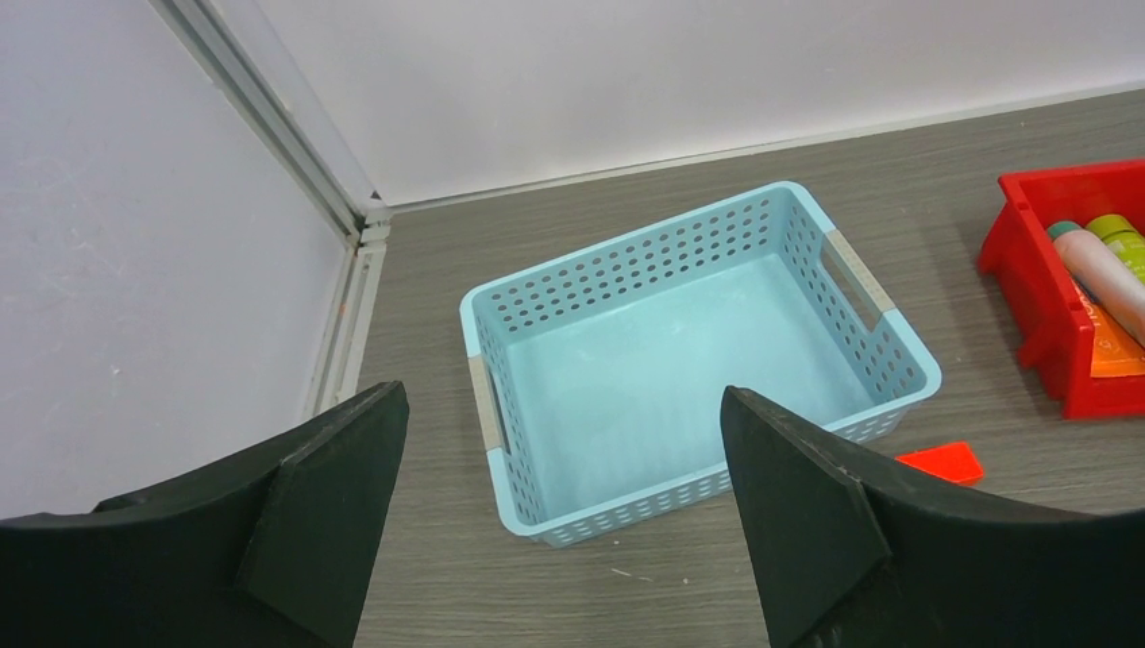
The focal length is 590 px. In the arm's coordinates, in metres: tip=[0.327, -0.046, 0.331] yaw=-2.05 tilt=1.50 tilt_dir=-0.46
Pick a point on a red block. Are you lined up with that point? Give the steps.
Red block: pixel (948, 462)
Spot straight below the gripper: (658, 617)
Error right in the picture ≈ 0.204 m
Error up in the picture ≈ 0.081 m
Picture right, in the arm's axes = (cos(yaw), sin(yaw)) = (cos(-2.05), sin(-2.05)) = (-0.461, -0.887)
Picture up, in the arm's axes = (-sin(yaw), cos(yaw)) = (0.887, -0.461)
Move = error right × picture right + error up × picture up = 0.204 × (-0.461, -0.887) + 0.081 × (0.887, -0.461) = (-0.022, -0.218) m
Goal = tip + move = (0.327, -0.046) + (-0.022, -0.218) = (0.305, -0.264) m
Length of the move = √((-0.022)² + (-0.218)²) = 0.219 m
Lined up (within 0.02 m)? 0.219 ≥ 0.02, so no
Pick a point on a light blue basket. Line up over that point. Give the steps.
Light blue basket: pixel (697, 307)
Spot straight below the gripper: (658, 617)
Error right in the picture ≈ 0.058 m
Error up in the picture ≈ 0.248 m
Picture right, in the arm's axes = (cos(yaw), sin(yaw)) = (cos(-2.05), sin(-2.05)) = (-0.461, -0.887)
Picture up, in the arm's axes = (-sin(yaw), cos(yaw)) = (0.887, -0.461)
Move = error right × picture right + error up × picture up = 0.058 × (-0.461, -0.887) + 0.248 × (0.887, -0.461) = (0.193, -0.166) m
Goal = tip + move = (0.327, -0.046) + (0.193, -0.166) = (0.520, -0.212) m
Length of the move = √(0.193² + (-0.166)²) = 0.255 m
Lined up to begin with (within 0.02 m)? 0.255 ≥ 0.02, so no
